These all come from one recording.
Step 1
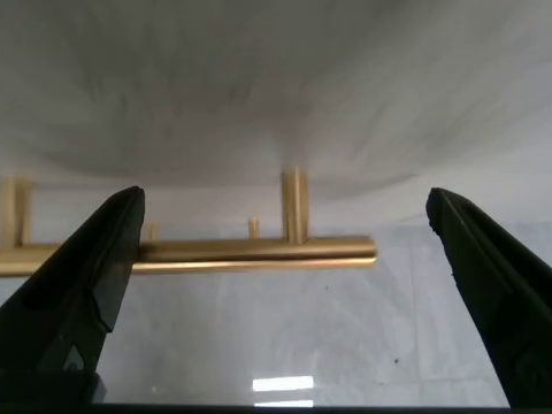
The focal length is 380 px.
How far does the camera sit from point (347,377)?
Approximately 0.549 meters
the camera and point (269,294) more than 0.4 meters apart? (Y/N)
Y
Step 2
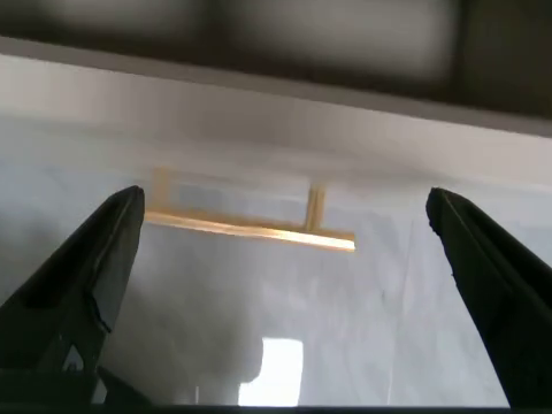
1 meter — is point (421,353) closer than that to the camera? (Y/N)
Y
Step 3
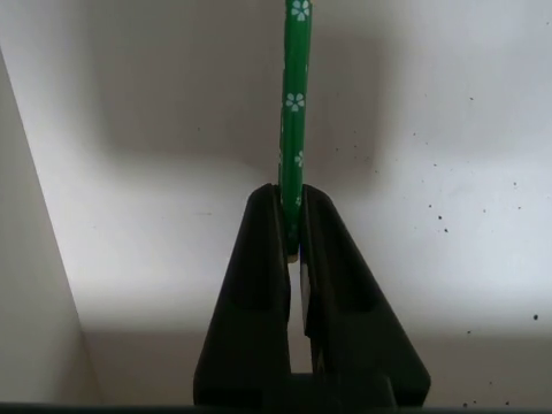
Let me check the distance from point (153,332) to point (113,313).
Approximately 0.022 meters
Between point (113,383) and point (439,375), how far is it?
Approximately 0.170 meters
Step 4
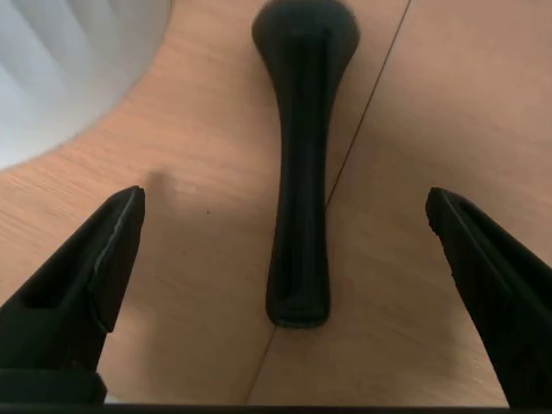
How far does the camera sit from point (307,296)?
Approximately 0.149 meters
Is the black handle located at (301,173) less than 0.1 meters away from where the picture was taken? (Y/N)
N
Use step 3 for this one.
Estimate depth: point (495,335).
Approximately 0.184 meters
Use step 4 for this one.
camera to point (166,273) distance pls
Approximately 0.155 meters
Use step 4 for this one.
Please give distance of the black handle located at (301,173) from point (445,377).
Approximately 0.102 meters
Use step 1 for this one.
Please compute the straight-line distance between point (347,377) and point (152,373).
Approximately 0.278 meters
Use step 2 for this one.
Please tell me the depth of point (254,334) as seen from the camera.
Approximately 0.651 meters
